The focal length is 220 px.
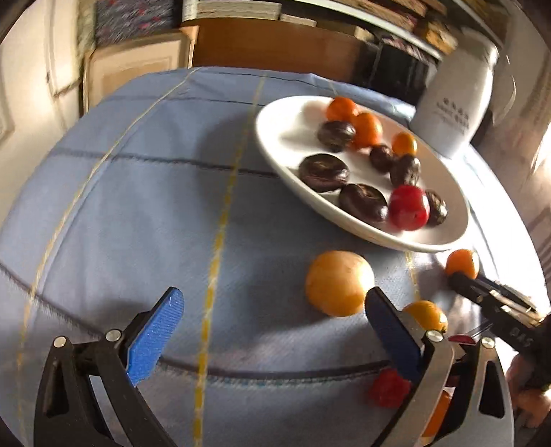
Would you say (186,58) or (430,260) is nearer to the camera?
(430,260)

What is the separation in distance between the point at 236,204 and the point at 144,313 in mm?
113

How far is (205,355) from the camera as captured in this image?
0.105 meters

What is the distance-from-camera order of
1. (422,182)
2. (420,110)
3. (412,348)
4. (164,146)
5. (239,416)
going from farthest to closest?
(420,110), (422,182), (164,146), (239,416), (412,348)

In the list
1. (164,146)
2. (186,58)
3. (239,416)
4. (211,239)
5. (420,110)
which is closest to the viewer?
(239,416)

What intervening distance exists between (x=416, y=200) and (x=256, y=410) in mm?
184

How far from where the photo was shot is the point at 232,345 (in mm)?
112

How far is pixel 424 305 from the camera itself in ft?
0.369

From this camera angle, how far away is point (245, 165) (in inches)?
8.09

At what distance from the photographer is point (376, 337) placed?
0.407ft

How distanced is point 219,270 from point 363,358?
111 millimetres

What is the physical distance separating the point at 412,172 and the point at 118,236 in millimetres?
275

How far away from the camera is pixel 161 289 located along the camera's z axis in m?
0.123

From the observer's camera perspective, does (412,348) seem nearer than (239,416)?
Yes

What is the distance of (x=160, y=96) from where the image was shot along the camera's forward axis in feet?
0.952

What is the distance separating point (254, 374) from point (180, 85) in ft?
1.464

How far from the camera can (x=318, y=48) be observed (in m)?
0.804

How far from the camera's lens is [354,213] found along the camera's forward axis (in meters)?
0.153

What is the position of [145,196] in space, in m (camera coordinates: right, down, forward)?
(-0.110, -0.024, 0.164)

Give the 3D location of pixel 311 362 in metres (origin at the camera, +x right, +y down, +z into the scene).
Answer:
(0.022, 0.082, 0.111)

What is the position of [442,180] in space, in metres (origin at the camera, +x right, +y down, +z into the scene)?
(0.221, -0.058, 0.226)

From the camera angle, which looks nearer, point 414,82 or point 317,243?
point 317,243

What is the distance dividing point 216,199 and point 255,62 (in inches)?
39.91
